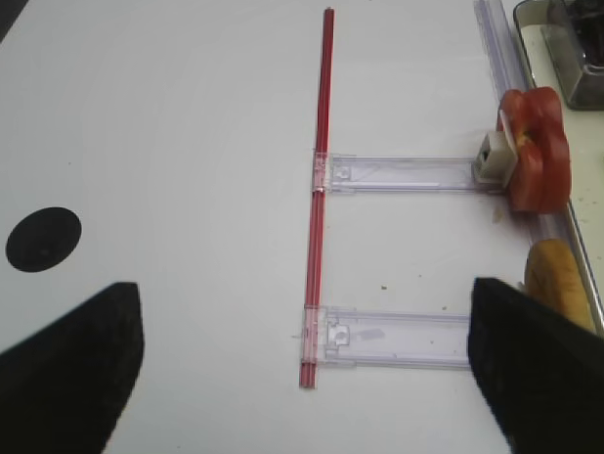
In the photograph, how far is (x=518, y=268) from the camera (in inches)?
13.17

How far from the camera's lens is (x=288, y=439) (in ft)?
0.94

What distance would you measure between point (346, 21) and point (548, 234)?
0.928 feet

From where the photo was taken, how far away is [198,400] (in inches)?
11.83

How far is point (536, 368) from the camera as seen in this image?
0.09 m

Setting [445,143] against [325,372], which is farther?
[445,143]

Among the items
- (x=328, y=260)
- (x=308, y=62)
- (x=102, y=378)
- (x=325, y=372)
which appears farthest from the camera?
(x=308, y=62)

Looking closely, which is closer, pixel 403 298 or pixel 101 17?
pixel 403 298

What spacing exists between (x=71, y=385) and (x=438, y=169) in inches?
13.23

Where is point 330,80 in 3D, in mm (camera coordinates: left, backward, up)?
(-27, -437, 135)

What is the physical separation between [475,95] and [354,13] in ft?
0.51

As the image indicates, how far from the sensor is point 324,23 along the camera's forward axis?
474 mm

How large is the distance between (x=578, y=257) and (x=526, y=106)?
0.11 metres

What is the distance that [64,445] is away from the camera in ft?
0.28

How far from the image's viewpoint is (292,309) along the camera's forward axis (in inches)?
12.88

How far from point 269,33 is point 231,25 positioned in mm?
43

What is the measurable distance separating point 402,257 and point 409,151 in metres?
0.10

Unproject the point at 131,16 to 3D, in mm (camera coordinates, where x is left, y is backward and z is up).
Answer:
(179, -498, 222)

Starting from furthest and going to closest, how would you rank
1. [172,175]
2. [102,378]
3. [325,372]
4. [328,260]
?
[172,175] → [328,260] → [325,372] → [102,378]

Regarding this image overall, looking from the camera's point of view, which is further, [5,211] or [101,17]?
[101,17]

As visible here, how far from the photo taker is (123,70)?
45.8 centimetres

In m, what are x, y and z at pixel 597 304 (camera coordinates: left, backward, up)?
(-0.183, -0.301, -0.048)

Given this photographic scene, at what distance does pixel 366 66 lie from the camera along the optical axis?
0.45m
